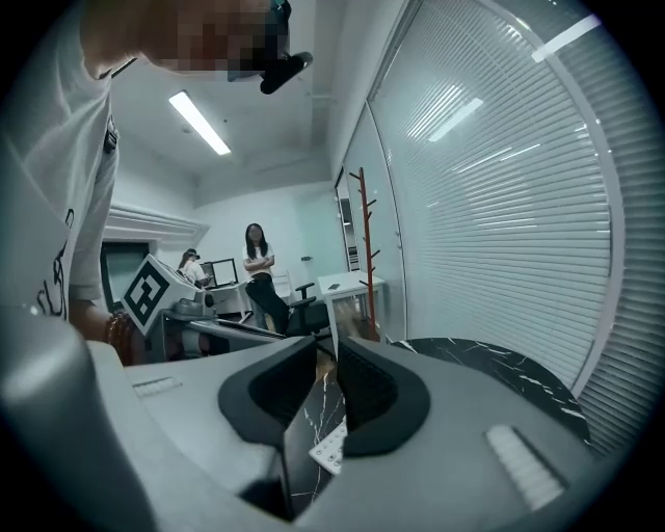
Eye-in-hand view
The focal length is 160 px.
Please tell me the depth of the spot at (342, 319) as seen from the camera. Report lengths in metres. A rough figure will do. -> 2.4 m
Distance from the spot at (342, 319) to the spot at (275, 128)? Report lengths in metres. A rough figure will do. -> 3.7 m
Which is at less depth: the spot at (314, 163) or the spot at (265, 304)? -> the spot at (265, 304)
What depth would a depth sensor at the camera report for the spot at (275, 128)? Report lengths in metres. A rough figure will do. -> 2.4 m
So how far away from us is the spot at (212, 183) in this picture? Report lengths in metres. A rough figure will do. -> 3.0 m
